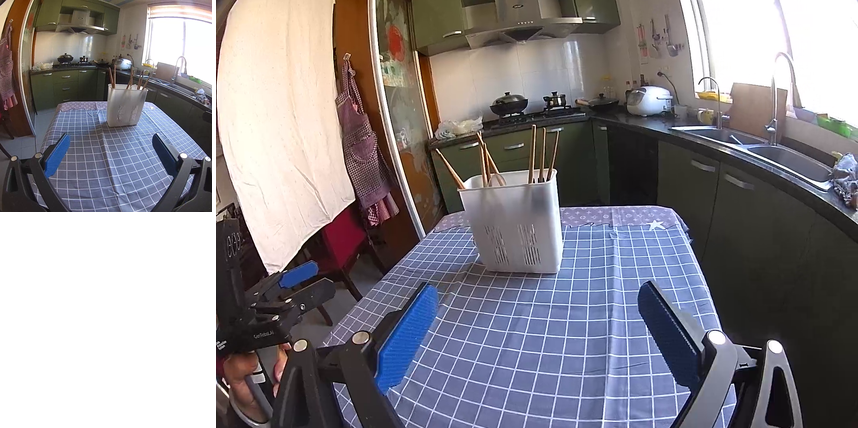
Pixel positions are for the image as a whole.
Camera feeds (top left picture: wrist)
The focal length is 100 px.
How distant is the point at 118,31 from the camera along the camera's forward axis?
1.82 m

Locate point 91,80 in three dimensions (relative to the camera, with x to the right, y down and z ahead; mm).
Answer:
(-281, -492, 1912)

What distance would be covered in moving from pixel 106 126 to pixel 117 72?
46.57 inches

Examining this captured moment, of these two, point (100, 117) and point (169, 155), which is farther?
point (100, 117)

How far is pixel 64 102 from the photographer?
179.3 centimetres

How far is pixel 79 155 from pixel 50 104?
1698 mm

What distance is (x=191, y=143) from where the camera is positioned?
0.29 m

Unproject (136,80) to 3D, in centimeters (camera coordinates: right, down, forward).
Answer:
(37.1, -31.2, 114.7)

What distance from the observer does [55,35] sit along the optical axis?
151.1 cm

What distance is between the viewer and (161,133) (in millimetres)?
359

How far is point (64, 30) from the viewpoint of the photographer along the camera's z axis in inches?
58.92

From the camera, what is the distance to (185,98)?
684 millimetres

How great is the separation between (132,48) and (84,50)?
107.6 cm

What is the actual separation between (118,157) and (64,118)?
0.28 metres

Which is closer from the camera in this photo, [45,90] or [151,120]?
[151,120]

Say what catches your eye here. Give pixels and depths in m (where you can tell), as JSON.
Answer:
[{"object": "white holder", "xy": [126, 106], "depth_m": 0.356}, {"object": "tablecloth", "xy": [111, 147], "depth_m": 0.298}, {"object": "window", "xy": [183, 48]}, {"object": "chopsticks", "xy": [131, 79], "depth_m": 0.313}]

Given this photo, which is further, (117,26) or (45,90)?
(117,26)

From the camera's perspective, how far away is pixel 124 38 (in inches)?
70.75
